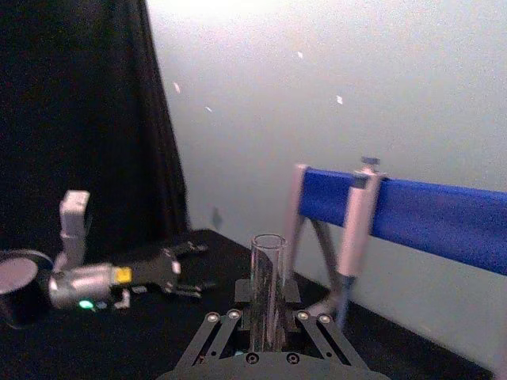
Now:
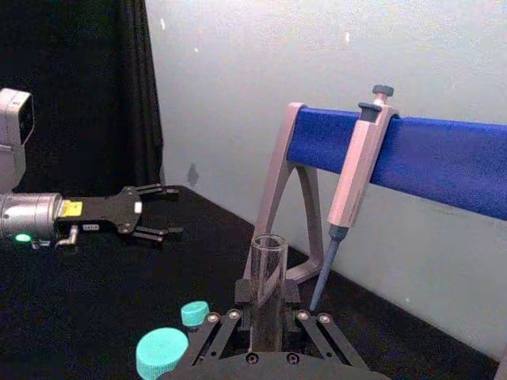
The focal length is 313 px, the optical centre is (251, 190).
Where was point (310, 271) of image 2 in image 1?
[332, 304]
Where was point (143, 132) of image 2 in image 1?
[168, 183]
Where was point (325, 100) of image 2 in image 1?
[328, 152]
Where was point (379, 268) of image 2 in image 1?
[395, 299]
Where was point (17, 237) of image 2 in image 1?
[81, 303]
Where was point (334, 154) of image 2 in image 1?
[337, 211]
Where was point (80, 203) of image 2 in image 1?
[129, 270]
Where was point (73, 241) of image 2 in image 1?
[127, 305]
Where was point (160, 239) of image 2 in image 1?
[198, 295]
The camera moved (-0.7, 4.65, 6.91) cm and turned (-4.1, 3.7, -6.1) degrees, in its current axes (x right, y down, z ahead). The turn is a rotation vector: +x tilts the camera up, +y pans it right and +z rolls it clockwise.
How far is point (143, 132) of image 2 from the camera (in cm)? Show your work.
Same point in image 1: (168, 183)
Lens distortion: small
Without the rotation = (168, 183) rotated by (4.1, -3.7, 6.1) degrees = (148, 150)
Shift in y = 150 − 132 = 18 px
Pixels from centre = 150 − 190 = -40 px
Depth = (focal length × move down − pixels from centre × move ahead) ÷ shift = (313 × 4.65 − (-40) × 6.91) ÷ 18 = (1455.45 − (-276.4)) ÷ 18 = 1731.85 ÷ 18 = 96.2 cm
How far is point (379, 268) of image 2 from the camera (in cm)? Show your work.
Same point in image 1: (395, 299)
Lens distortion: small
Without the rotation = (395, 299) rotated by (4.1, -3.7, 6.1) degrees = (358, 285)
Shift in x = 358 − 379 = -21 px
Pixels from centre = 358 − 251 = 107 px
Depth = (focal length × move right − pixels from centre × move ahead) ÷ shift = (313 × (-0.7) − 107 × 6.91) ÷ (-21) = (-219.1 − 739.37) ÷ (-21) = -958.47 ÷ (-21) = 45.6 cm
